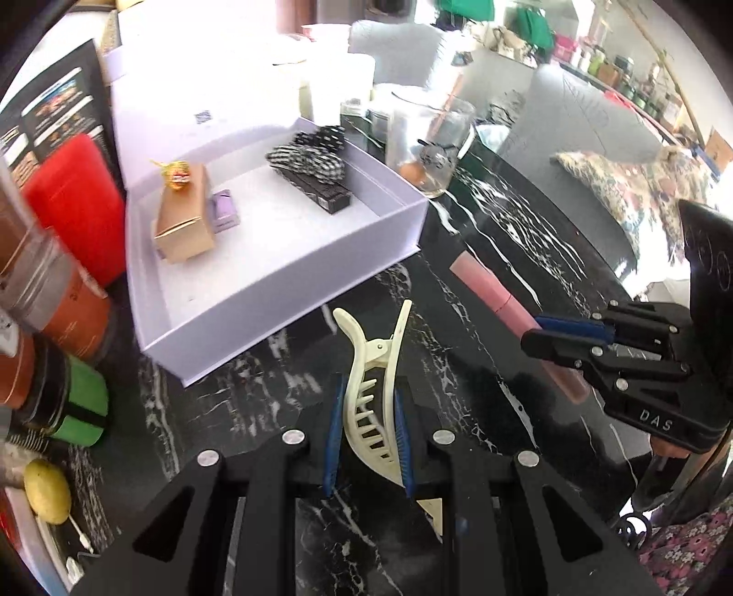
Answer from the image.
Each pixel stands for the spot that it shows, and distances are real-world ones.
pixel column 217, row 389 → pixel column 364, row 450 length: 12.2 cm
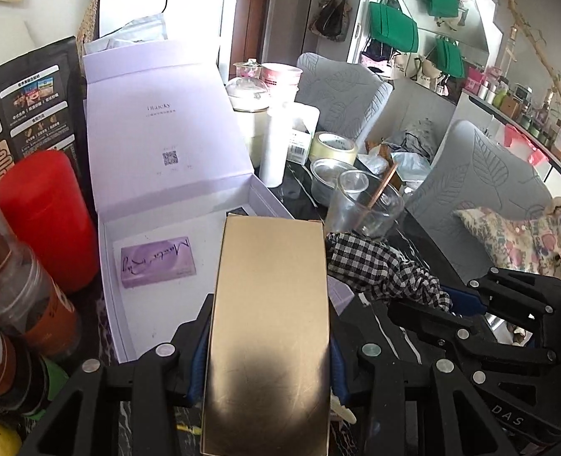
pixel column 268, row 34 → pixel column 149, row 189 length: 364.4 cm
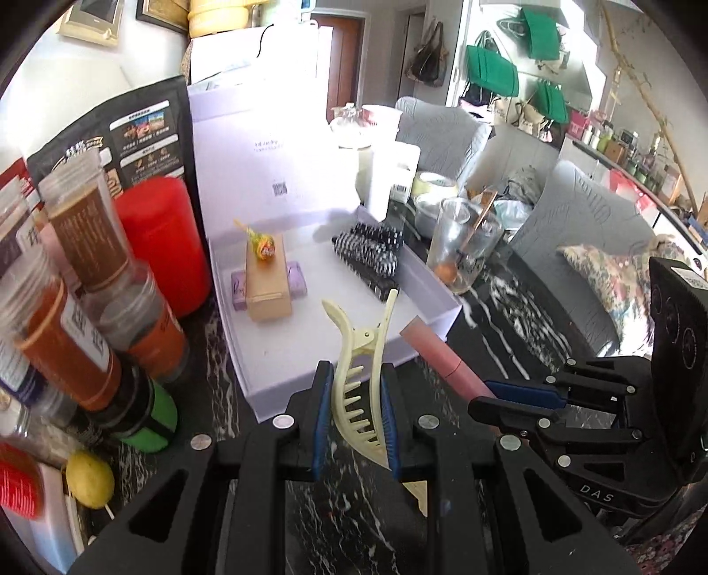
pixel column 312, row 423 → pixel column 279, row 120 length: 44.6 cm
